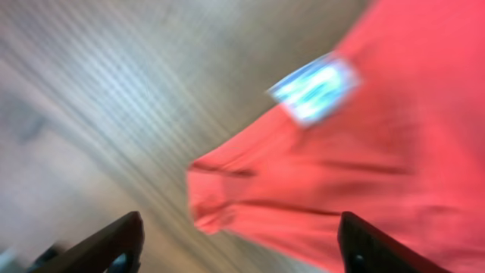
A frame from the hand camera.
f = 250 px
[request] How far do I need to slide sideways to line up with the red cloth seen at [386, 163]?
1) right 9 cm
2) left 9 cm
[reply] 1)
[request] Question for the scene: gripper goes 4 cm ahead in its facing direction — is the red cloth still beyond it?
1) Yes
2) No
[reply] 1)
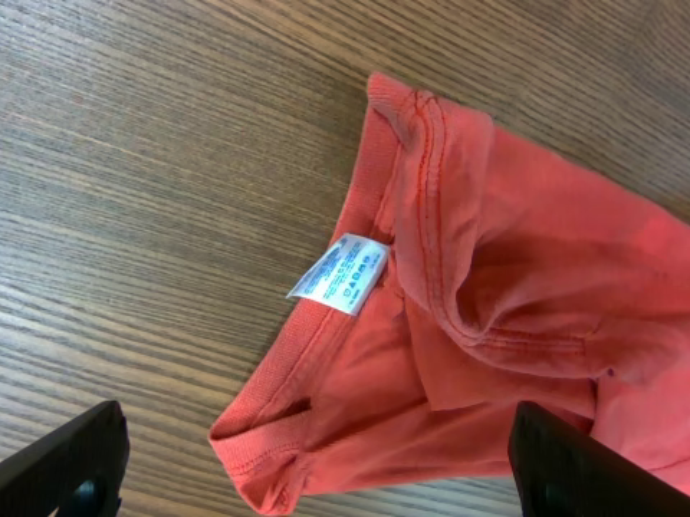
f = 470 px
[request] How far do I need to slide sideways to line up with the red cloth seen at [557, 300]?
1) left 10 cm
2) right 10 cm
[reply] 2)
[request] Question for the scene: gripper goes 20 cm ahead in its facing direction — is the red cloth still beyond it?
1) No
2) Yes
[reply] 1)
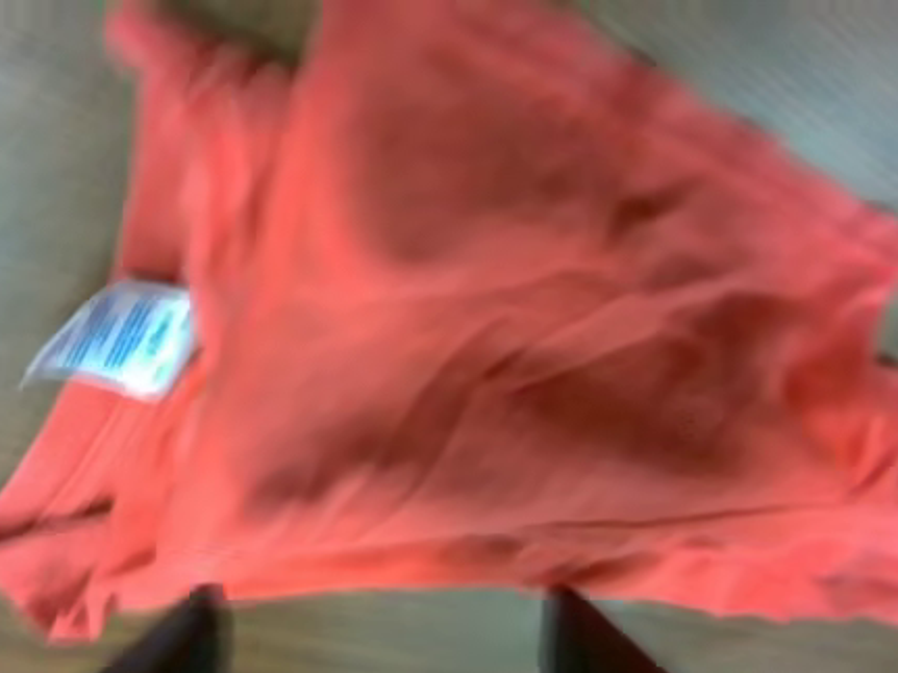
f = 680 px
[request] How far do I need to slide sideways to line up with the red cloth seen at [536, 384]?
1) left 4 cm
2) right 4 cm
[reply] 2)
